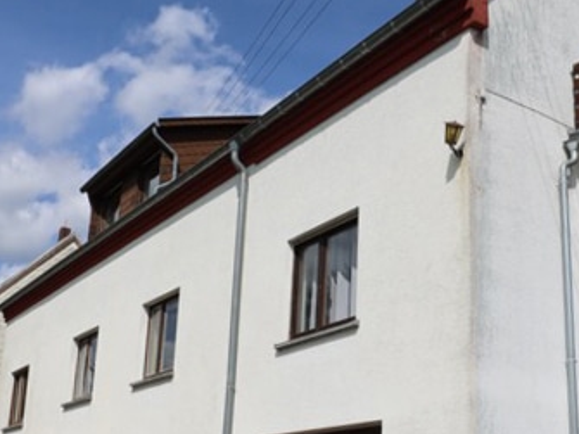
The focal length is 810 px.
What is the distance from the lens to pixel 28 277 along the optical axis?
29.1 metres

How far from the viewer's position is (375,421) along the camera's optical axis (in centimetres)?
855

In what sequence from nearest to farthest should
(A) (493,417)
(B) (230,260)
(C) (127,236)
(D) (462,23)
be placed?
(A) (493,417) → (D) (462,23) → (B) (230,260) → (C) (127,236)

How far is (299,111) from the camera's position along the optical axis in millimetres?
11181

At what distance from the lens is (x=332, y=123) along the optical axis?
10.6 m

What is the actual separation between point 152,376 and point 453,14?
7898mm

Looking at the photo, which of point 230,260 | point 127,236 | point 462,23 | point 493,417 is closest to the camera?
point 493,417

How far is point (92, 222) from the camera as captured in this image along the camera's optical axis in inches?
837

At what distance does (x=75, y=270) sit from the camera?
724 inches

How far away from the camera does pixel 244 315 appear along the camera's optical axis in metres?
11.4

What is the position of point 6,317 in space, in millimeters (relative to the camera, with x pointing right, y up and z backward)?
(-7629, -2785, -22461)

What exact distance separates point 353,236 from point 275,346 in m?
1.80

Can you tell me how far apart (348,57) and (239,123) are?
6.95 metres

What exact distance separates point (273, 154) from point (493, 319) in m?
4.93

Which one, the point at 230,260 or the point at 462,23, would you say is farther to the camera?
the point at 230,260

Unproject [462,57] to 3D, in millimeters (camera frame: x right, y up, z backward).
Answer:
(1867, 1676, -8788)

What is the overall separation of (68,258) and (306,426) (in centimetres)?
1033

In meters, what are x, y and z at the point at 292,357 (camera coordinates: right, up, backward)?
(0.06, -1.78, -10.13)

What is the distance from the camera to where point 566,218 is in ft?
29.0

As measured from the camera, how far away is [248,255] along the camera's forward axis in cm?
1176

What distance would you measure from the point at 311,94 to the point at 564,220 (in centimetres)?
377

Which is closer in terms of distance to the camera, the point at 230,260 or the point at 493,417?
the point at 493,417
